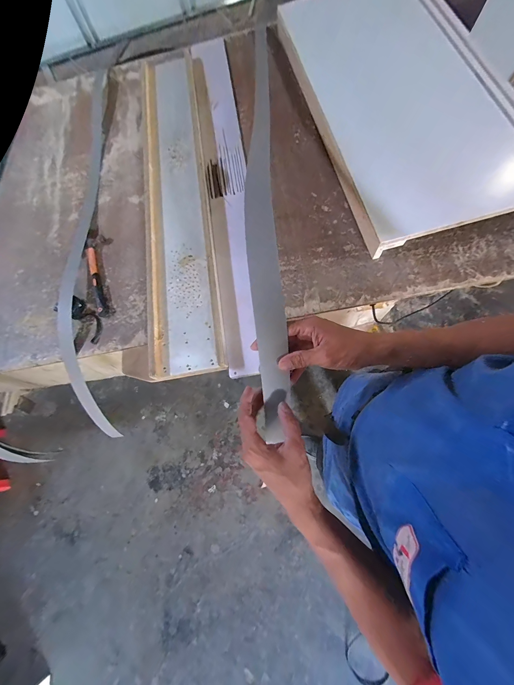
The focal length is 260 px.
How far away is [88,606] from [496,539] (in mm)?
1665

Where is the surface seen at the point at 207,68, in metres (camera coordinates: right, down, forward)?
(-0.179, -0.994, 0.952)

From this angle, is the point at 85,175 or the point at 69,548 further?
the point at 69,548

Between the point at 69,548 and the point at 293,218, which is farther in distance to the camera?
the point at 69,548

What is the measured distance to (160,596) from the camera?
1.155 meters

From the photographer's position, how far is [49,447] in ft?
4.356

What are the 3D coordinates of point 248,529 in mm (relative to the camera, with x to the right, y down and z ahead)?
(-42, 884, 1244)

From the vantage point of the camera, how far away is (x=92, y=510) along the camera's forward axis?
1287 millimetres

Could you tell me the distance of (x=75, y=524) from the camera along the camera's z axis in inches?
50.09

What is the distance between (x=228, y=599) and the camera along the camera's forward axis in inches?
45.05

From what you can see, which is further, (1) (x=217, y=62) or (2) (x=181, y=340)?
(1) (x=217, y=62)

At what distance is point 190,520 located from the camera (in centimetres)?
124.3

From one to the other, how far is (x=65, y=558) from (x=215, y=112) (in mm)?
1975

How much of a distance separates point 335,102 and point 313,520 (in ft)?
5.242

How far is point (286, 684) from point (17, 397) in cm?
185.1

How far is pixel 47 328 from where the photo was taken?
2.437 ft

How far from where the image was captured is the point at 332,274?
2.241ft

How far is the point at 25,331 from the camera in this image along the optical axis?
2.463 feet

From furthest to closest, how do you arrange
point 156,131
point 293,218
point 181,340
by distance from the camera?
point 156,131 → point 293,218 → point 181,340

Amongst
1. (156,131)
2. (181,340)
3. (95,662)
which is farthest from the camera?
(95,662)

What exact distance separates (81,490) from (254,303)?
5.000ft

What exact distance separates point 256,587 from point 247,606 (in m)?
0.077

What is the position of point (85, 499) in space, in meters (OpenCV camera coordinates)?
(-0.849, 0.777, 1.299)
